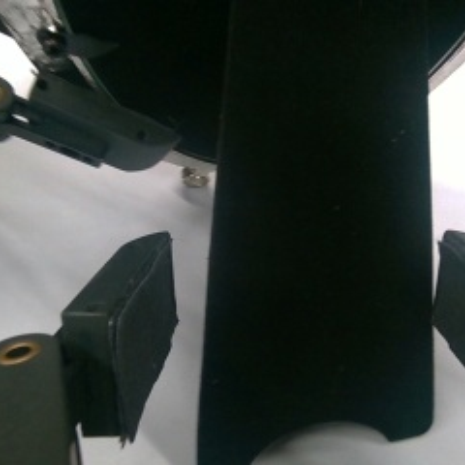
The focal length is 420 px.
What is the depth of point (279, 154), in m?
0.10
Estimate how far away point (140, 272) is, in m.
0.08
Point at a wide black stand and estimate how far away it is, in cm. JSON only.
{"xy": [318, 347], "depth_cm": 11.2}
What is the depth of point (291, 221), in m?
0.10
